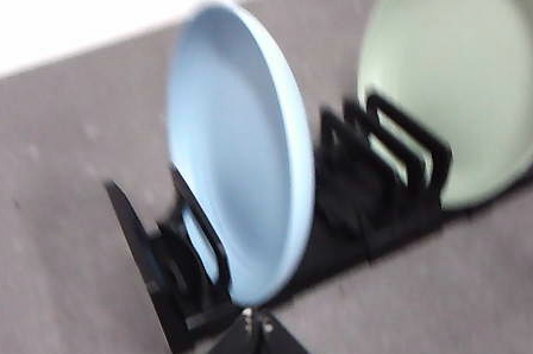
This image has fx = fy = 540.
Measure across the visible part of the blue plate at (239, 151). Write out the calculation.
Physical span ≈ 19.3 cm
Edge pixels: (205, 8), (276, 291)
Span in the image = √((276 - 205)² + (291 - 8)²) = 292 px
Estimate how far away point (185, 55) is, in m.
0.417
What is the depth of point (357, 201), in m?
0.445
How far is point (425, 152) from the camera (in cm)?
41.9
